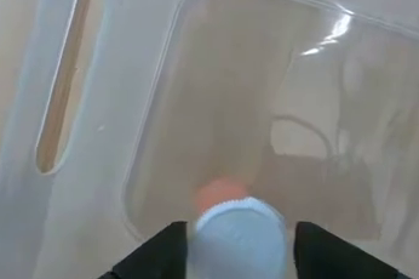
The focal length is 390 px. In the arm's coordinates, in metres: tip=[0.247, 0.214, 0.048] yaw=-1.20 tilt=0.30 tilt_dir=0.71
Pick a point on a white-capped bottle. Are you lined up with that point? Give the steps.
White-capped bottle: pixel (236, 240)
Where the gripper would land: (248, 241)
Offset right in the picture ≈ -0.003 m
Offset up in the picture ≈ 0.001 m
Picture right, in the arm's axes = (cos(yaw), sin(yaw)) = (cos(-1.20), sin(-1.20)) = (0.362, -0.932)
Picture up, in the arm's axes = (-sin(yaw), cos(yaw)) = (0.932, 0.362)
Move = offset right × picture right + offset up × picture up = -0.003 × (0.362, -0.932) + 0.001 × (0.932, 0.362) = (0.000, 0.003) m
Target = tip + move = (0.247, 0.214) + (0.000, 0.003) = (0.247, 0.217) m
Length of the move = √(0.000² + 0.003²) = 0.003 m
Lined up (within 0.02 m)? 0.003 < 0.02, so yes
